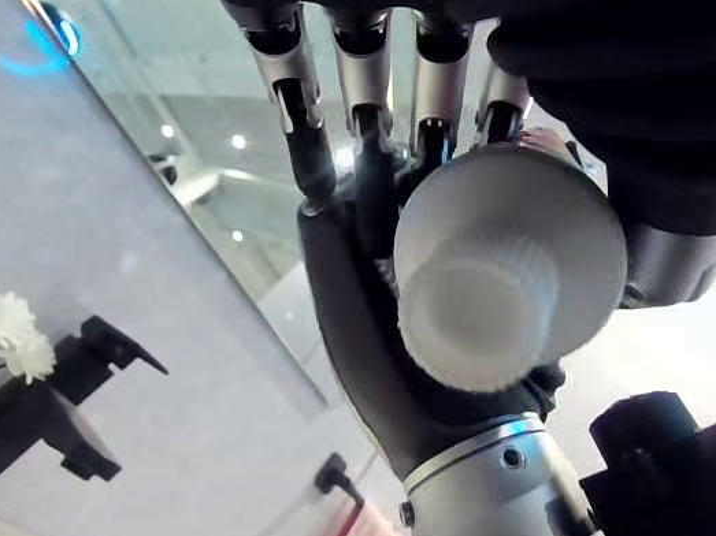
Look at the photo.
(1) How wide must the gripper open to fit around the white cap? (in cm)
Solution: 4.1 cm.
